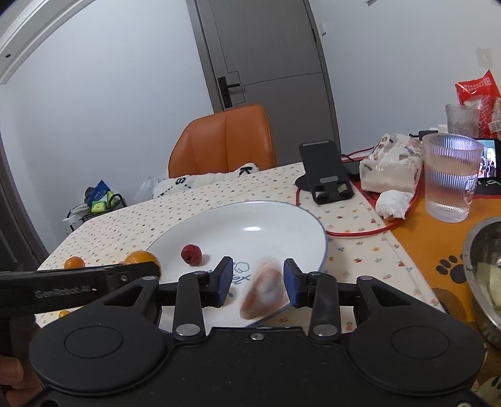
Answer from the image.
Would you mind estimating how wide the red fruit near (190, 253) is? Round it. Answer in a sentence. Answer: Side to side, the width of the red fruit near (190, 253) is about 1 inch.
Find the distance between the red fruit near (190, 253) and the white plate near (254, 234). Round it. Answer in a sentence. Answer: The Euclidean distance from the red fruit near (190, 253) to the white plate near (254, 234) measures 3 inches.
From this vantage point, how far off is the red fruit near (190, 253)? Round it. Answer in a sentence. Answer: In this image, the depth of the red fruit near (190, 253) is roughly 10 inches.
